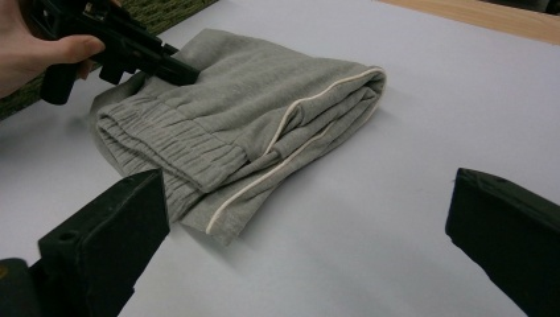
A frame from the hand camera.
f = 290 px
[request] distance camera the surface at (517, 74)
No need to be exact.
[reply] Around 0.26 m.
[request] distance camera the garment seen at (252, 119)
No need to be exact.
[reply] Around 0.24 m.
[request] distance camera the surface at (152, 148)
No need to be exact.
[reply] Around 0.22 m.
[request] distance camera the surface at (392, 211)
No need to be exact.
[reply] Around 0.20 m.
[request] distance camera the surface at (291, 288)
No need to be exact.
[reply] Around 0.18 m.
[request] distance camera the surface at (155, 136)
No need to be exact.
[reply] Around 0.23 m.
